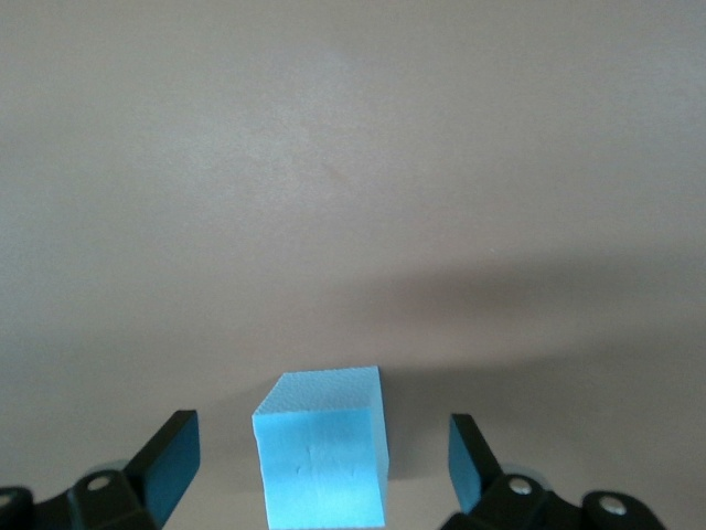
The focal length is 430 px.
(1) how much distance between gripper fingers and the blue block at 322,447
I need it in mm. Format: JSON
Solution: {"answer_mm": 42}
